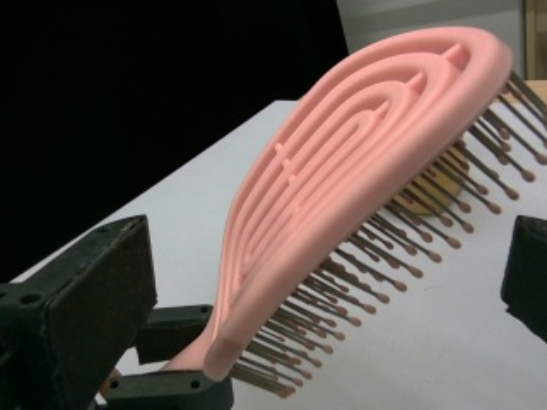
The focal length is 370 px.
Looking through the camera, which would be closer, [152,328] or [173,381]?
[173,381]

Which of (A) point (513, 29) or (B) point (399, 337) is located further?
(A) point (513, 29)

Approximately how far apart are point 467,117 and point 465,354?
0.174 m

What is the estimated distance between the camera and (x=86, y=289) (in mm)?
68

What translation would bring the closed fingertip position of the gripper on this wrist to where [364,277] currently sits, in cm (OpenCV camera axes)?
(5.1, 4.6, 15.4)

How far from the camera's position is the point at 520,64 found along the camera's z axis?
1255mm

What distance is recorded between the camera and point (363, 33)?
1601 mm

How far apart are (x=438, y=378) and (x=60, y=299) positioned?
0.633 feet

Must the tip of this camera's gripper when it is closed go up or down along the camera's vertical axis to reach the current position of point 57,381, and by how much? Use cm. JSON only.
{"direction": "down", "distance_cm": 2.2}

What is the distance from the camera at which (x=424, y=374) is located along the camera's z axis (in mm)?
195

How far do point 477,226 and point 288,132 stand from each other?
20.0cm

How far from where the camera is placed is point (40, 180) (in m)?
1.133

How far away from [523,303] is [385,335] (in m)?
0.148

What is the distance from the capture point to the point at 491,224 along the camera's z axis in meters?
0.257

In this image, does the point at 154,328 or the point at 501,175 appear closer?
the point at 154,328

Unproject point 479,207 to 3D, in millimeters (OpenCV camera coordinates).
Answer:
(157, 2, 275)

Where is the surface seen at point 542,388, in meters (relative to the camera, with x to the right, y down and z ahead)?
(0.128, 0.087, 0.168)

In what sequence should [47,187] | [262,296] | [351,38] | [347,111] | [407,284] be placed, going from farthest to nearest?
[351,38], [47,187], [407,284], [347,111], [262,296]

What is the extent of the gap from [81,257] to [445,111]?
75mm

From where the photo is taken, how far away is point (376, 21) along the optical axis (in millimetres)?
1526

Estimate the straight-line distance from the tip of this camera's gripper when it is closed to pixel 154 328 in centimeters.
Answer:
8.5

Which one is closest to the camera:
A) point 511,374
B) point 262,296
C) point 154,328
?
point 262,296

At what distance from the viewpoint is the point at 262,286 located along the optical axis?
81 millimetres

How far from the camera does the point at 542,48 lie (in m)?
1.247

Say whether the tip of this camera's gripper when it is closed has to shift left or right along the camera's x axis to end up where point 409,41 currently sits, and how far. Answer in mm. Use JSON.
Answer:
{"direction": "right", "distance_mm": 21}

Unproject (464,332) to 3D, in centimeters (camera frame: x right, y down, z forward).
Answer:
(10.8, 7.2, 20.5)

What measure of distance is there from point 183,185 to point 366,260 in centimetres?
32.2
